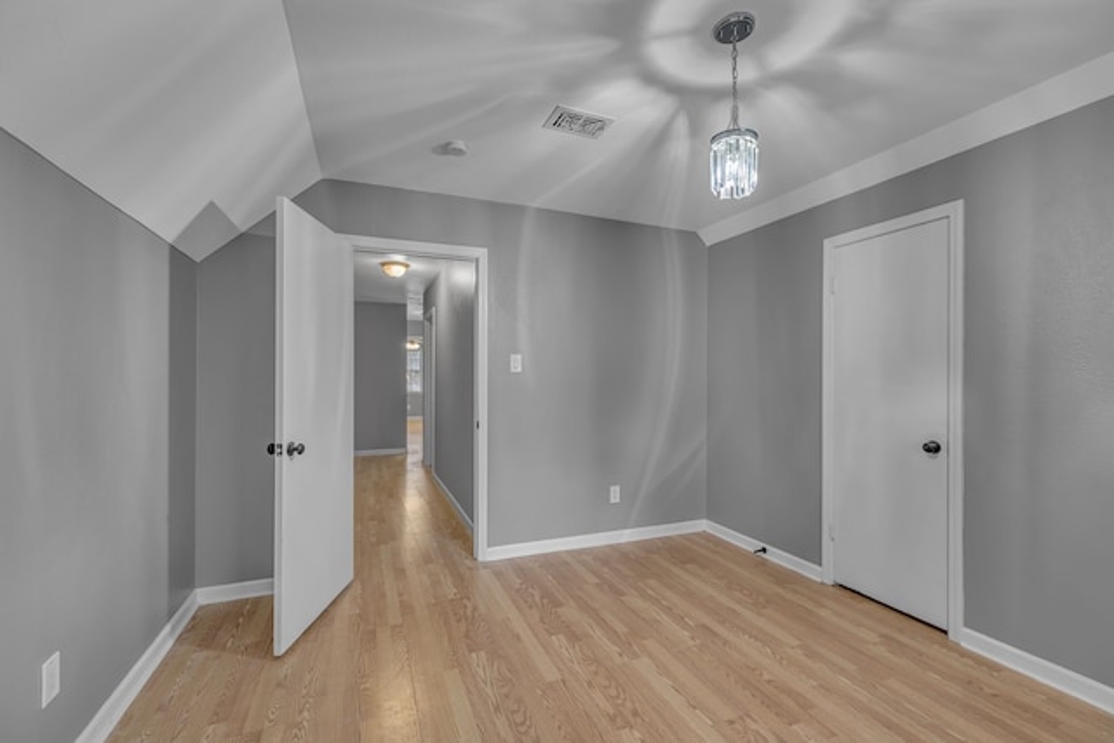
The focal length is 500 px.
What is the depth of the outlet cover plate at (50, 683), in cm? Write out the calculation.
Edge pixels: (51, 654), (50, 704)
Real span ≈ 14.1 cm
Apparent span = √((51 − 50)² + (704 − 654)²) = 50 px
Distance from the camera = focal length × real span ÷ apparent span = 500 × 14.1 ÷ 50 = 141.0 cm
